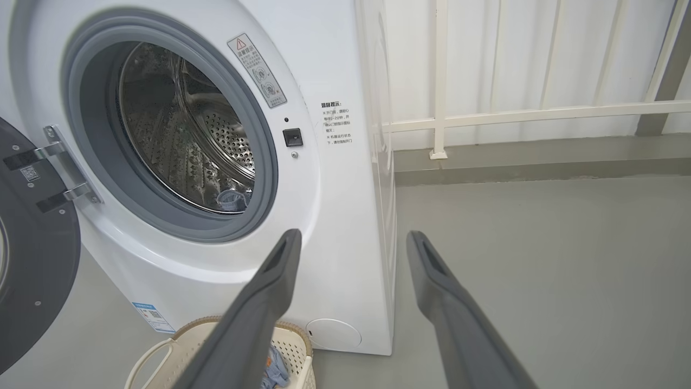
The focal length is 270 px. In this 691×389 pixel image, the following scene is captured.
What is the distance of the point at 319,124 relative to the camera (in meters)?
0.293

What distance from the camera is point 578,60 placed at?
86.9 cm

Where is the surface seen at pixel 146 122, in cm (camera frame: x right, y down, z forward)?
(-38.4, -13.9, 50.4)

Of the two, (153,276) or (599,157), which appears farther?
(599,157)

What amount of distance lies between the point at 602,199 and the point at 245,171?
3.524 ft

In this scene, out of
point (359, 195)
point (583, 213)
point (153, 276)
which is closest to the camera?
point (359, 195)

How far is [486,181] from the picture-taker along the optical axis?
3.289 feet

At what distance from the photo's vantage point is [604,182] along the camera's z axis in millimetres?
892

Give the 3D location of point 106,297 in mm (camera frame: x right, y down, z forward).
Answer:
(-730, 315, 784)

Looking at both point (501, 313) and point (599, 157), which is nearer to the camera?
point (501, 313)

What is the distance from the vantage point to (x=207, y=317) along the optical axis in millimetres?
498

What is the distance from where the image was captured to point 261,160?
1.145 ft

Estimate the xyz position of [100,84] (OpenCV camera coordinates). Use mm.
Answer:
(-364, -163, 377)

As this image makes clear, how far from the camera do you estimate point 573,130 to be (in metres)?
1.047

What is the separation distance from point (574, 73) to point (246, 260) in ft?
3.923

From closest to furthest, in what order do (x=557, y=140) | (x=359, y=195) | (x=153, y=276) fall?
(x=359, y=195), (x=153, y=276), (x=557, y=140)

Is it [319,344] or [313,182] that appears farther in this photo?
[319,344]

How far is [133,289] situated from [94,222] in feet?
0.559

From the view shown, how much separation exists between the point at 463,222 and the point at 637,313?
427mm

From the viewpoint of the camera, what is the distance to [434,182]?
1046 millimetres

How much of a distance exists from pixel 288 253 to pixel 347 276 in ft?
1.097

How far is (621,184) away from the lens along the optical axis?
0.858 meters

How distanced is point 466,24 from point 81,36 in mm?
1007
